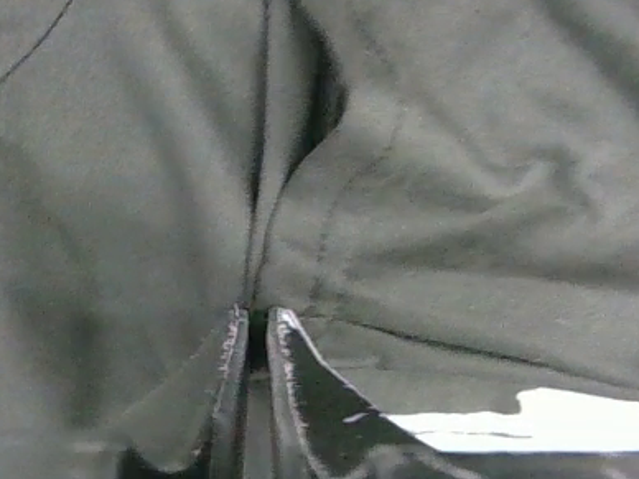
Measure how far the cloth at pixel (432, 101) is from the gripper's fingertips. approx. 7cm
